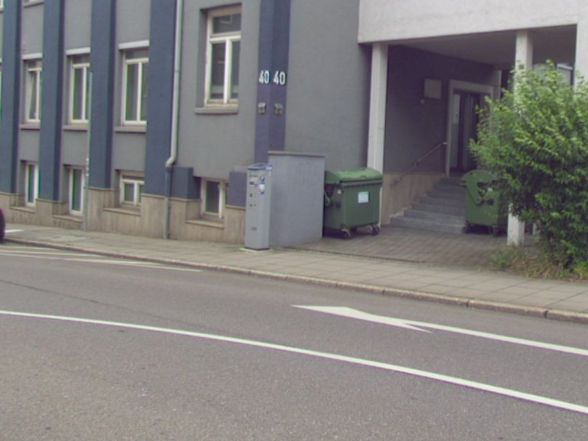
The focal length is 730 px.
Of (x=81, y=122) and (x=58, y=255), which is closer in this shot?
(x=58, y=255)

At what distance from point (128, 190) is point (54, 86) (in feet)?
14.3

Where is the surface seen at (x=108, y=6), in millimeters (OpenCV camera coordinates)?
(-4909, -5560, 19676)

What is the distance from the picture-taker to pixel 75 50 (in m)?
21.5

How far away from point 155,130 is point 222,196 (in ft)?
8.54

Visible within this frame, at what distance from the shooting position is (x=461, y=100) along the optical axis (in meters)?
20.2

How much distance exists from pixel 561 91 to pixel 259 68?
6.97m

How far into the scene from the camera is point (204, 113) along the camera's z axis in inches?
664

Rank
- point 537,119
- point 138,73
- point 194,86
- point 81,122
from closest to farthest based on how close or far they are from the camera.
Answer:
point 537,119, point 194,86, point 138,73, point 81,122

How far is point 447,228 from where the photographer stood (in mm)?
16582

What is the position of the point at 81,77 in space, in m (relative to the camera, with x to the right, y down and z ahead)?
(-6.37, -4.22, 22.51)

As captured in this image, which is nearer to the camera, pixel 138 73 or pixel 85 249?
pixel 85 249

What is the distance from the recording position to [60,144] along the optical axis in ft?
73.0

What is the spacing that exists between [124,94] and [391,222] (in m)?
7.95

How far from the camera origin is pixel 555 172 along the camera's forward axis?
10.1 meters

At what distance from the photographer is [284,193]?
584 inches

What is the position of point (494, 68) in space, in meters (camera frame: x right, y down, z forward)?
(5.82, -4.30, 20.37)

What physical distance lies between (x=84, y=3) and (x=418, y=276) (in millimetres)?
14313

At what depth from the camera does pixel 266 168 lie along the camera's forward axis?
47.4 feet

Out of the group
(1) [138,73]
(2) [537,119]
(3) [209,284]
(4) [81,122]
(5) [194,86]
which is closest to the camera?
(2) [537,119]

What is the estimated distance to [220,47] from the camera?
1847cm

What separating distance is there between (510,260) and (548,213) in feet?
3.88
